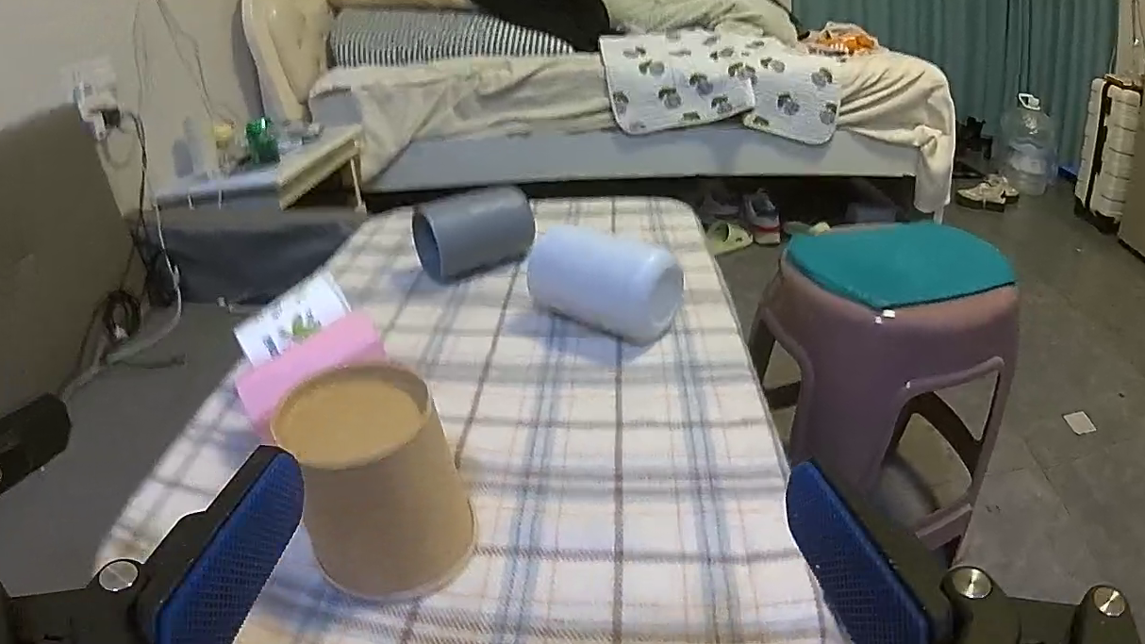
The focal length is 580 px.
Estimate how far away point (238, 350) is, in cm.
82.2
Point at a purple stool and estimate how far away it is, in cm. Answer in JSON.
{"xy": [870, 369], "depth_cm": 52.7}
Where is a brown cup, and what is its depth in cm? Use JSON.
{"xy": [388, 518], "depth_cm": 22.2}
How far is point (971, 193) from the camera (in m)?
1.950
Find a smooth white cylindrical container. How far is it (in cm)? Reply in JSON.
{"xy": [613, 284], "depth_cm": 40.4}
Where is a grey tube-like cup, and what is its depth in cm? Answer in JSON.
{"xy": [466, 233], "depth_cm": 51.8}
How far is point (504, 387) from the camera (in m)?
0.388
